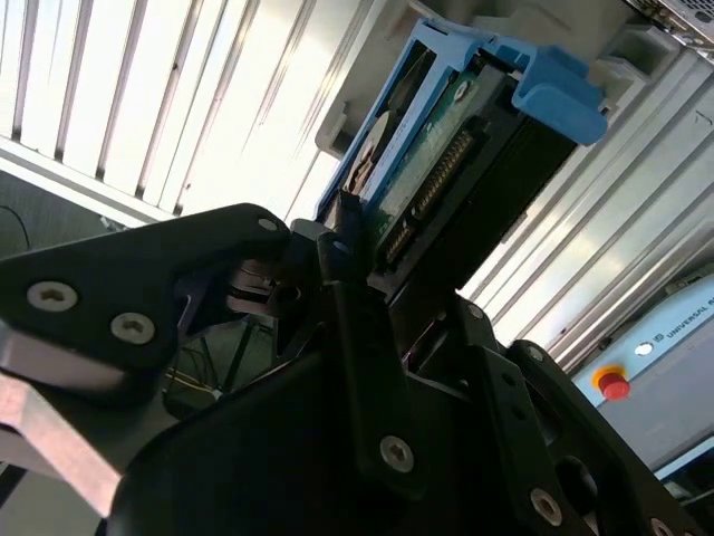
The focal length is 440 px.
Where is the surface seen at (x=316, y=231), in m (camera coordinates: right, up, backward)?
(-0.011, 0.010, -0.126)

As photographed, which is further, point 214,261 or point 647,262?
point 647,262

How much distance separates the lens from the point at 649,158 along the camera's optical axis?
0.401 m

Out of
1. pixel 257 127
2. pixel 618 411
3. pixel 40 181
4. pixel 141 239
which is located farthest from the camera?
pixel 618 411

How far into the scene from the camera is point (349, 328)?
8.5 cm

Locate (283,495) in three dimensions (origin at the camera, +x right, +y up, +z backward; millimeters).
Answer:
(-10, -31, -59)

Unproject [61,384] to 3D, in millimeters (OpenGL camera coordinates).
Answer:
(-42, -17, -63)

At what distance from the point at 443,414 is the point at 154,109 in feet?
1.339

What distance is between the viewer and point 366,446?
0.207 feet

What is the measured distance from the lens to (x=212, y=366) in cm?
155.7

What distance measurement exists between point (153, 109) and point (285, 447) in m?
0.412

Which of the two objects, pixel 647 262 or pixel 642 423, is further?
pixel 642 423

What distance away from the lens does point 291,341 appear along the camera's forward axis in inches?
4.21

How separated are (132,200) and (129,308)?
0.424 m

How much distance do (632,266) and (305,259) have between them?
46.0 centimetres

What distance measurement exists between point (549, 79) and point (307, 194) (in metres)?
0.353

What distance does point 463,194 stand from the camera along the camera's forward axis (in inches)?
4.38

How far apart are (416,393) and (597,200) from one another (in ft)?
1.353

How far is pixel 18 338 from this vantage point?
0.198ft

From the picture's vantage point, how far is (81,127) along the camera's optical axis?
41.0cm

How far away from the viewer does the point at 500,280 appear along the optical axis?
1.563 feet

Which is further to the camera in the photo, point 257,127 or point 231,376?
point 231,376

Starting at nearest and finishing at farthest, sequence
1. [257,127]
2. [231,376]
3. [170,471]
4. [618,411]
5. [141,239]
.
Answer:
1. [170,471]
2. [141,239]
3. [257,127]
4. [618,411]
5. [231,376]
